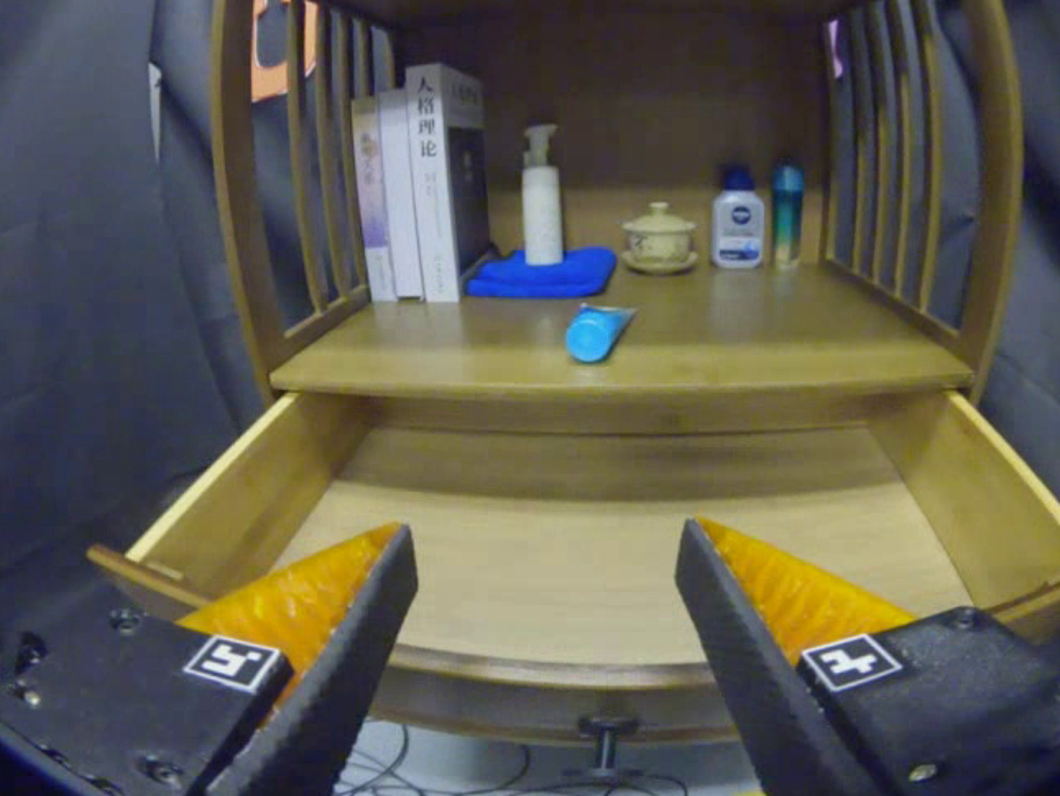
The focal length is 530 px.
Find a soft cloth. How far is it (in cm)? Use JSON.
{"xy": [508, 280], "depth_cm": 53.3}
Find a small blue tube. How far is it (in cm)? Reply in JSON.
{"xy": [595, 326], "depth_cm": 36.2}
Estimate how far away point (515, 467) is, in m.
0.425
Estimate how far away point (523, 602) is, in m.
0.283
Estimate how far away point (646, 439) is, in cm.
45.3
